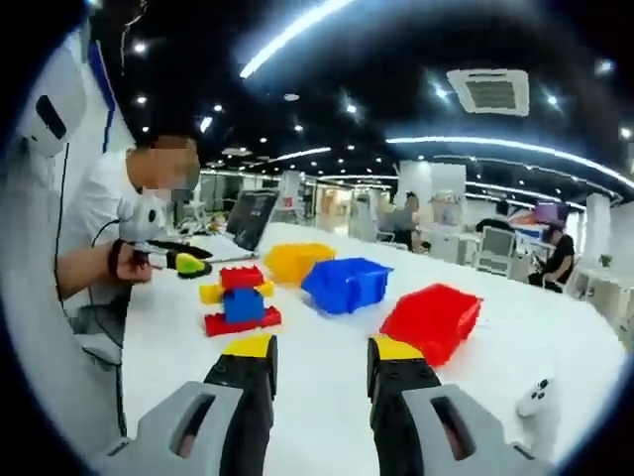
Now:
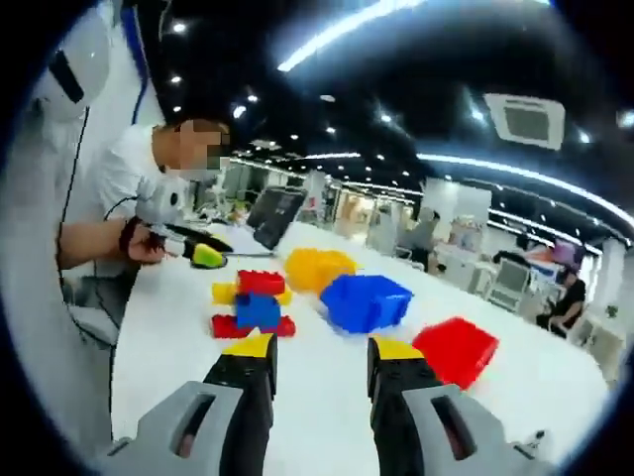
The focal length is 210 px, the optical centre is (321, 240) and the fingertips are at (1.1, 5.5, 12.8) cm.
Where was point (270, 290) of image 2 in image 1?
[249, 283]
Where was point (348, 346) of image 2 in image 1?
[334, 328]
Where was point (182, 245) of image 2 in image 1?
[165, 257]
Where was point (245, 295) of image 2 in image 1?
[228, 291]
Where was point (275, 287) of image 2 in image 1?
[255, 279]
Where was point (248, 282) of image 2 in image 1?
[228, 278]
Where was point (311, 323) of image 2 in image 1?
[296, 311]
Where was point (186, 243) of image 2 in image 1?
[168, 255]
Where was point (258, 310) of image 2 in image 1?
[242, 304]
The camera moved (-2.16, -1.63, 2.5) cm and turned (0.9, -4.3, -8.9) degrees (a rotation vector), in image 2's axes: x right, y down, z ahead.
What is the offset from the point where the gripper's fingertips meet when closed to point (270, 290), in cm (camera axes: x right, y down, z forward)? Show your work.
In image 1: (249, 283)
Lens distortion: small
Without the rotation = (249, 283) rotated by (-0.9, 4.3, 8.9) degrees = (260, 275)
Parallax in y = 275 - 290 = -15 px
Pixels from centre = 275 - 240 = 35 px
Depth = (focal length * move down - pixels from centre * move ahead) / parallax = (210 * (-1.63) - 35 * 2.5) / (-15) = (-342.3 - 87.5) / (-15) = -429.8 / (-15) = 28.7 cm
Right of the camera ~ -7.3 cm
Down from the camera ~ 7.2 cm
Offset = (right, down, depth) - fingertips = (-7.3, 7.2, 28.7) - (1.1, 5.5, 12.8) = (-8.4, 1.7, 15.9) cm
Between the fingers? no
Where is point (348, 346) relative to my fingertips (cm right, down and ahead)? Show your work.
In image 1: (334, 328)
Lens distortion: too large to triangulate
Depth ~ 31.5 cm
Right of the camera ~ 4.5 cm
Down from the camera ~ 17.7 cm
Offset = (right, down, depth) - fingertips = (4.5, 17.7, 31.5) - (1.1, 5.5, 12.8) = (3.4, 12.2, 18.7) cm
Between the fingers? no
